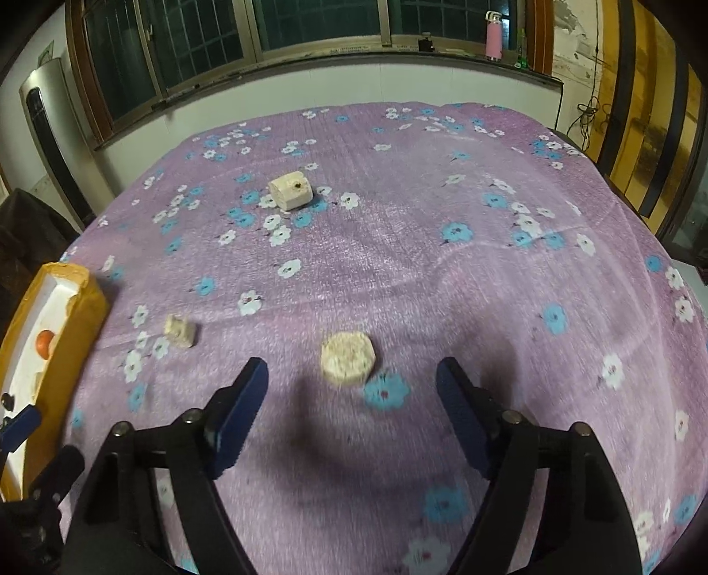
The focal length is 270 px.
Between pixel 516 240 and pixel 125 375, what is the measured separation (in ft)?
1.03

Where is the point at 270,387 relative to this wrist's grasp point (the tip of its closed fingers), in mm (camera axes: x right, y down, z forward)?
(-45, 16, 9)

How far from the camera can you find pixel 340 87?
895mm

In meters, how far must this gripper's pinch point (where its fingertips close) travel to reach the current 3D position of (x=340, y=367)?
0.006

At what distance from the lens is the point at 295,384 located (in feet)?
0.45

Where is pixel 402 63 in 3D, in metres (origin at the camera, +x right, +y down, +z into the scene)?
(0.201, -0.893, 0.775)

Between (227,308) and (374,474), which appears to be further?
(227,308)

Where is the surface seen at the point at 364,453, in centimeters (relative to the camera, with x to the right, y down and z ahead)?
(0.6, 7.7, 11.3)

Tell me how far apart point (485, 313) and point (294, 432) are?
118mm

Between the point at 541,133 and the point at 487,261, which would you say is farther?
the point at 541,133

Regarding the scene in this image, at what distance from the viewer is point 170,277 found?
0.20 m

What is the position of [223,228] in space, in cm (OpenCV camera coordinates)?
(-12.1, -6.0, 23.4)

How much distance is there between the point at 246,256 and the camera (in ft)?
0.67

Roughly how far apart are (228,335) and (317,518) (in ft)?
0.39

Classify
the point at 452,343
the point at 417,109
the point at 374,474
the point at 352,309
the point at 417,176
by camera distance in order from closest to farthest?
the point at 374,474 < the point at 452,343 < the point at 352,309 < the point at 417,176 < the point at 417,109

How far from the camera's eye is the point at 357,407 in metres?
0.13

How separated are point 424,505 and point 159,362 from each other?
0.18 m

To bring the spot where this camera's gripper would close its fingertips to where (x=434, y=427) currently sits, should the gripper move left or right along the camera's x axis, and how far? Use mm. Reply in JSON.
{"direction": "right", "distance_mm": 40}

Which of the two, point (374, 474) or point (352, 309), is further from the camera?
point (352, 309)

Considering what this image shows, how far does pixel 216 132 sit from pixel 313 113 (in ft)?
0.69

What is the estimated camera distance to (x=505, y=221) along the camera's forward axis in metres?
0.19

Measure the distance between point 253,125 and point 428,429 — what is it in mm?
562

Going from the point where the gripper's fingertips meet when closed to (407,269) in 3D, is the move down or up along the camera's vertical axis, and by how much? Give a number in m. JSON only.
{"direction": "up", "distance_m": 0.051}

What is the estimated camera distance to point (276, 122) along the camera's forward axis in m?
0.44

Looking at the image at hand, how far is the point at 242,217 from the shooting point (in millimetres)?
241

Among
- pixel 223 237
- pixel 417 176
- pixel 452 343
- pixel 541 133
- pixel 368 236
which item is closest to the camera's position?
pixel 452 343

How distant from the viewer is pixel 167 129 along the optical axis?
1.04 metres
